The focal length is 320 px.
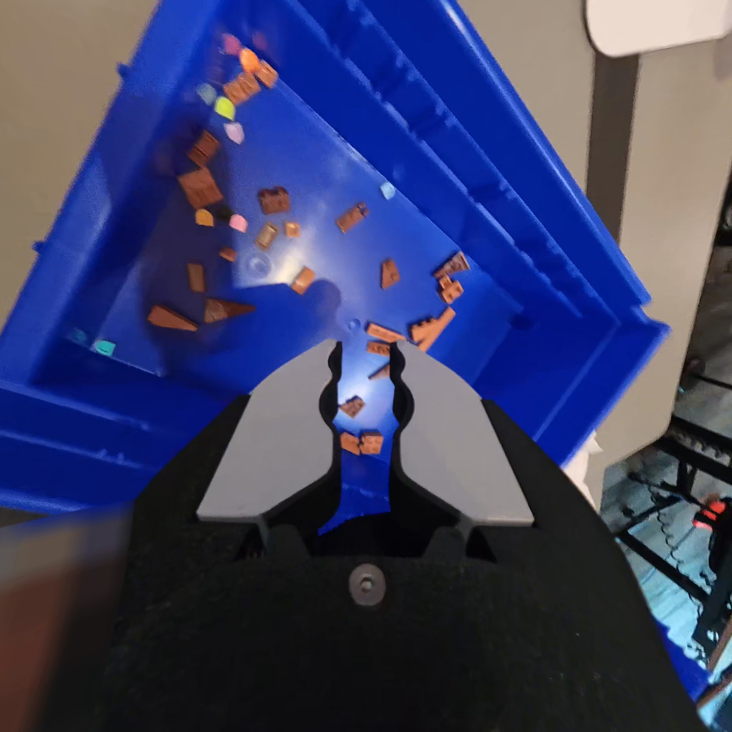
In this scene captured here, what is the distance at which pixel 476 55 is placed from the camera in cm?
10.6

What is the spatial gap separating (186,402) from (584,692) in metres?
0.208

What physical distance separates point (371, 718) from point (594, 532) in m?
0.051

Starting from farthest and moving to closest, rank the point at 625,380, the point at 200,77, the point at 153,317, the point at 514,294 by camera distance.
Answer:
the point at 514,294 → the point at 625,380 → the point at 153,317 → the point at 200,77

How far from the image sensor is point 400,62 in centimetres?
12.1

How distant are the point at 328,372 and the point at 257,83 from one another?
169 millimetres

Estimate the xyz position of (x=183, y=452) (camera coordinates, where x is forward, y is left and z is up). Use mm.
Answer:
(76, 44, -21)

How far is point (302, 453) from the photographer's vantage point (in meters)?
0.076

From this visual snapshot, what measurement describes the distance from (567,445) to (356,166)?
22.8cm

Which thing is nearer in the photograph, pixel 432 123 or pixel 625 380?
pixel 432 123

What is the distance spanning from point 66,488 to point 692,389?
296.9 centimetres

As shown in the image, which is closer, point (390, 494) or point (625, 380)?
point (390, 494)

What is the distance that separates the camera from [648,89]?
0.250 meters

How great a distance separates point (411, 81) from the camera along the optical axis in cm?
12.7

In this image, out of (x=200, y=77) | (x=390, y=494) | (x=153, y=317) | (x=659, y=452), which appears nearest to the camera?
(x=390, y=494)

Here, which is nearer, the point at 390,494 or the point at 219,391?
the point at 390,494

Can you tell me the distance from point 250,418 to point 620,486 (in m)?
2.829

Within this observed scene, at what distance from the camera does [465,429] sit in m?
0.085

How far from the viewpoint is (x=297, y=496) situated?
2.62 inches

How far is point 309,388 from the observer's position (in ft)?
0.321

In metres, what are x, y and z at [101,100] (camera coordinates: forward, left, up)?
(0.151, 0.127, 0.127)

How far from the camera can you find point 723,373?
215.8 cm

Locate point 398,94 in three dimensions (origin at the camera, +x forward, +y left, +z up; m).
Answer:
(0.137, -0.014, 0.118)
